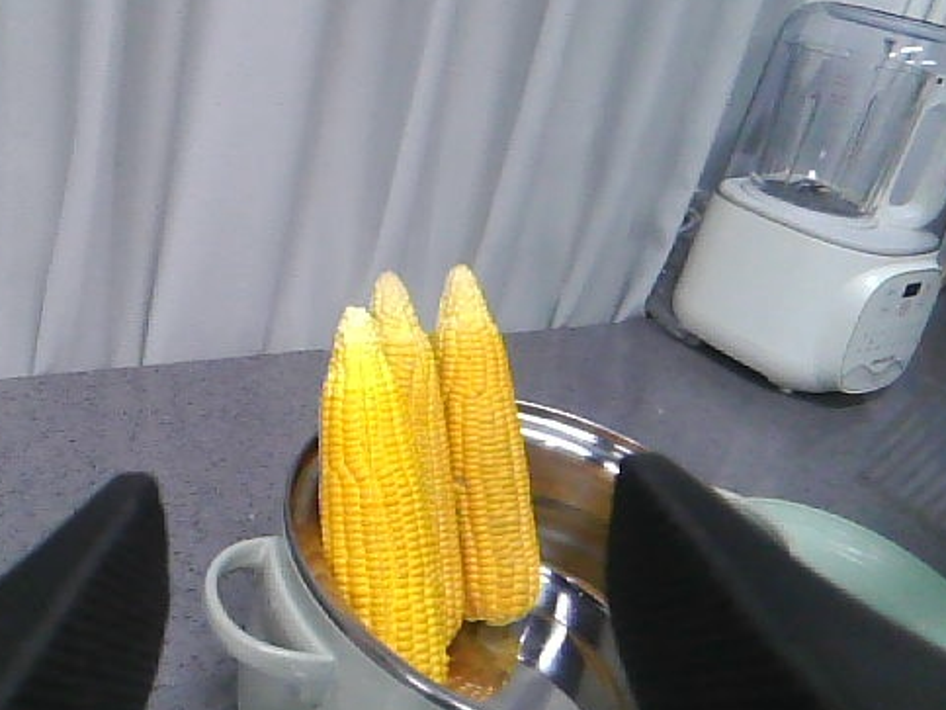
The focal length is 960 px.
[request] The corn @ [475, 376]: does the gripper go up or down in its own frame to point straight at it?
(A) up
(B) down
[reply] (B) down
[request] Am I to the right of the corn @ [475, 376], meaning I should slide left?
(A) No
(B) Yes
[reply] (A) No
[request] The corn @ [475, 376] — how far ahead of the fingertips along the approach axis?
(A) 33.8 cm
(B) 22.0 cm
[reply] (A) 33.8 cm
